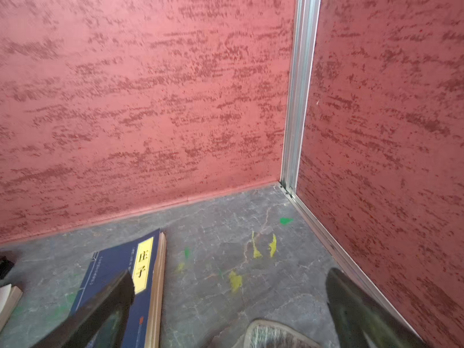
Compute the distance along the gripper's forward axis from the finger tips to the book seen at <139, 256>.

Approx. 180 mm

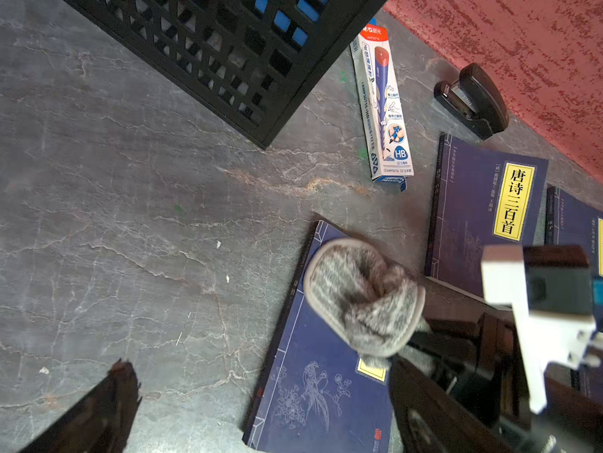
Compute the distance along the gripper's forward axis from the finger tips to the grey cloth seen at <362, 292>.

Approx. 118 mm

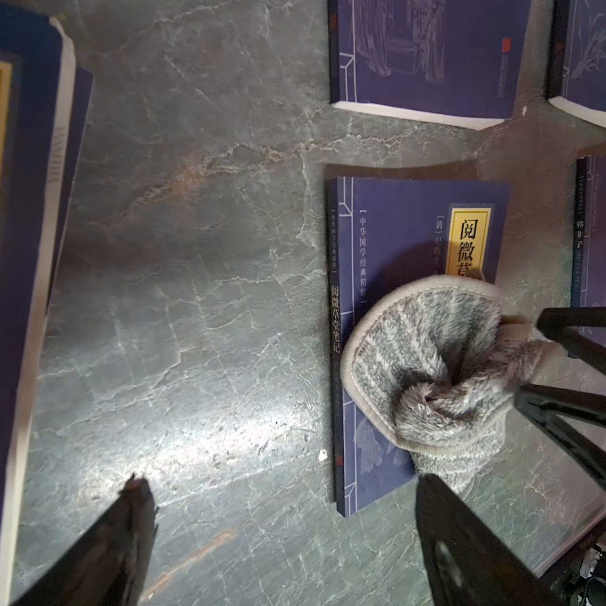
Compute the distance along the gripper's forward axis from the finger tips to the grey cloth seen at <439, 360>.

Approx. 107 mm

